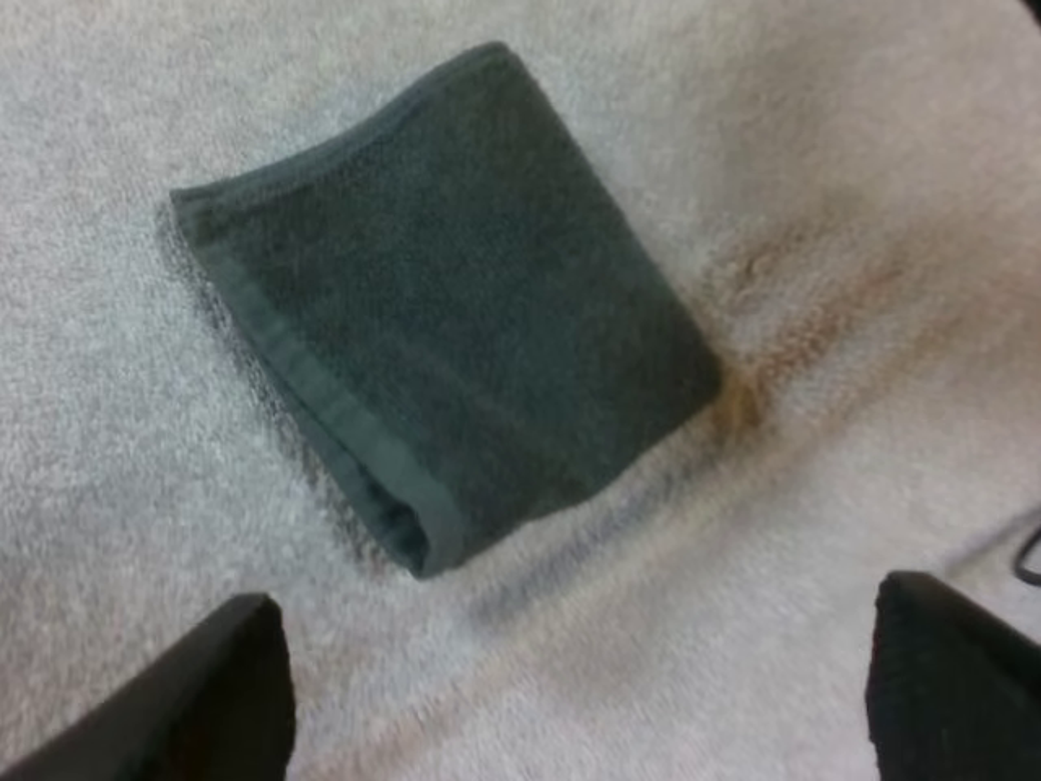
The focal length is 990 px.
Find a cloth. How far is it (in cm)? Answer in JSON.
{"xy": [467, 329], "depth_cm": 34.8}
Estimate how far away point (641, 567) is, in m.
0.348
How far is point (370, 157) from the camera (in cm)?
35.4
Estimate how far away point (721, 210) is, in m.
0.407
